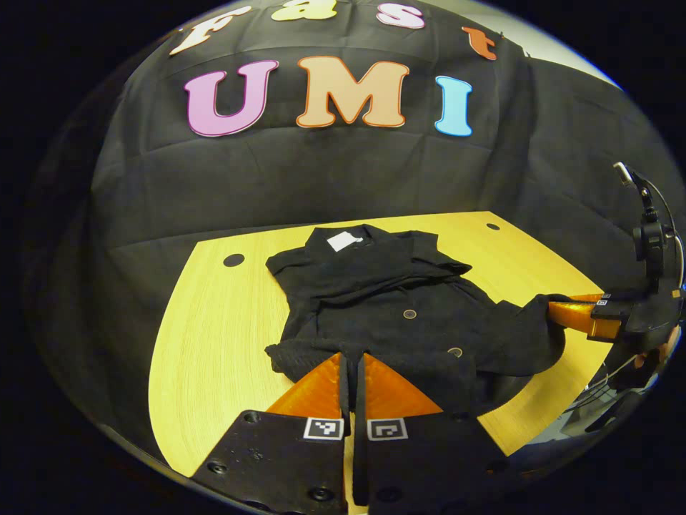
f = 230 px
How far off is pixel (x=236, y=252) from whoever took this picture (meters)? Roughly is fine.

0.50 meters.

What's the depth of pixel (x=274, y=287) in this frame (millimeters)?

It's about 393 millimeters away.

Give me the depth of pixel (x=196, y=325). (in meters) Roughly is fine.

It's roughly 0.30 meters from the lens.

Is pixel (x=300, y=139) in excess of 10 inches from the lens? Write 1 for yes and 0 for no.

1

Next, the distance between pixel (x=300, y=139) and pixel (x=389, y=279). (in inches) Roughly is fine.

approx 22 inches

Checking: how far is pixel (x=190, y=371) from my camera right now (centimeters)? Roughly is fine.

Looks like 22 centimeters.

